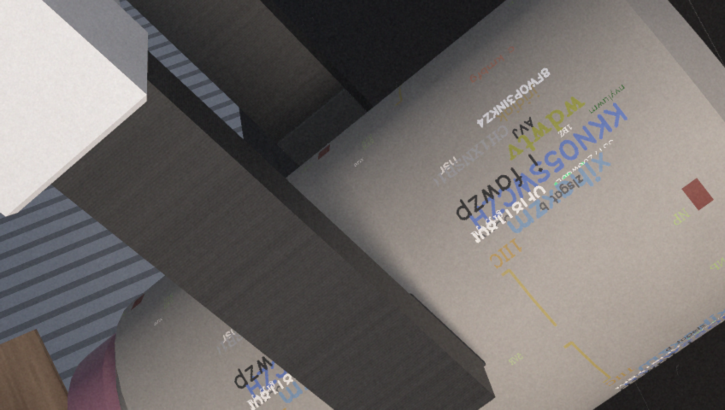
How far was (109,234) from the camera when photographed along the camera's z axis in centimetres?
194.7

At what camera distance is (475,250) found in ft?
0.647

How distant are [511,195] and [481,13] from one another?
22.4cm

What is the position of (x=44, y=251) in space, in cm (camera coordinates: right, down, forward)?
(-56.1, 8.2, 192.2)

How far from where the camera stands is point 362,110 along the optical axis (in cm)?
25.9

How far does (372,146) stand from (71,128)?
0.086 meters

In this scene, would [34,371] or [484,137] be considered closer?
[484,137]

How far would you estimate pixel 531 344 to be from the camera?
0.200m

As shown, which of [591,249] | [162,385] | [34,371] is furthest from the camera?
[34,371]

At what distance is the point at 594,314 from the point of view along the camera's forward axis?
0.651 ft

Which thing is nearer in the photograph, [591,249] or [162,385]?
[591,249]

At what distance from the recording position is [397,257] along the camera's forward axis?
20.2 centimetres

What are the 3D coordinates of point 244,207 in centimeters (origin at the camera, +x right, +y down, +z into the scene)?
(-1.8, 0.0, 16.1)

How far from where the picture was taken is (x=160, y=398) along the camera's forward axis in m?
0.218

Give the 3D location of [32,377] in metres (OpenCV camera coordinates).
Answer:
(-0.212, 0.111, 0.700)

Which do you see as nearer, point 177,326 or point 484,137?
point 484,137

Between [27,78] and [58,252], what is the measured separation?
6.087ft

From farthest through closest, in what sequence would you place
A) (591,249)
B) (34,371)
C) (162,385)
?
(34,371), (162,385), (591,249)

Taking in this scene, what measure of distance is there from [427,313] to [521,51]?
53mm

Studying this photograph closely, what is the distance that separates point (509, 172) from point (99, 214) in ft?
0.247

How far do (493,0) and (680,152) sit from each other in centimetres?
22.0

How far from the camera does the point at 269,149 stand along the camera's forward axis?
2.299 feet

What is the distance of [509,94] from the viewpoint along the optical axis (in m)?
0.200
